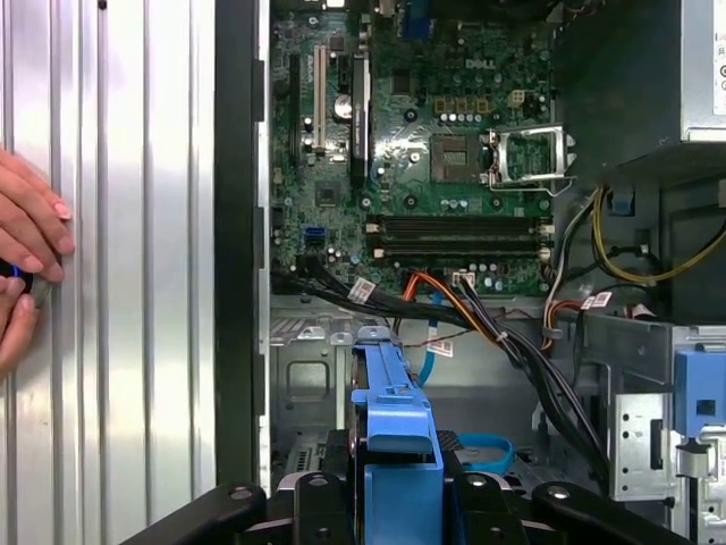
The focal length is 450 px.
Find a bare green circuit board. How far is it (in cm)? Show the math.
Position in the image: (467, 80)
Endpoints: (405, 278), (414, 40)
Apparent size = √((414 - 405)² + (278 - 40)²) = 238 px
Real size ≈ 20.7 cm
Depth = focal length · real size / apparent size = 450 · 20.7 / 238 = 39.1 cm
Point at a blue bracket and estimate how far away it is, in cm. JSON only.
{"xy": [404, 493], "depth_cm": 12.0}
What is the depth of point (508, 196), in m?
0.393
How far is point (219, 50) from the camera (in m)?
0.225
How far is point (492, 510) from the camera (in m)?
0.100
